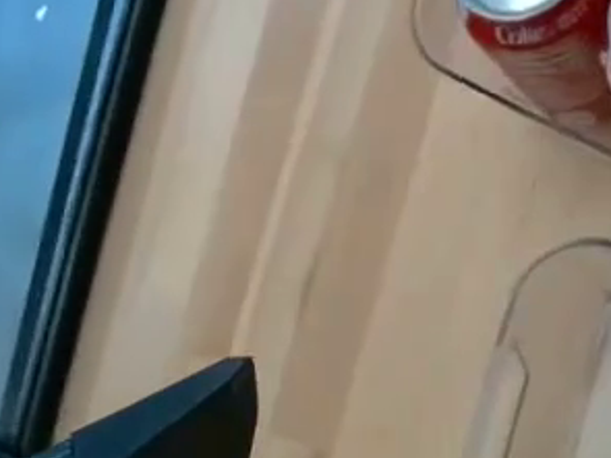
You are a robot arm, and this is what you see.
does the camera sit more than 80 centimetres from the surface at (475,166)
No.
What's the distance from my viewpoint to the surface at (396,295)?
38.1 centimetres.
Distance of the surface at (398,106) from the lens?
39.8 centimetres.
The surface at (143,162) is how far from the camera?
51.3 centimetres.
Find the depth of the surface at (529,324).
33.4 centimetres.
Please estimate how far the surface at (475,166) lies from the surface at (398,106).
6.3 centimetres.
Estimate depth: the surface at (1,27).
210.0 centimetres.
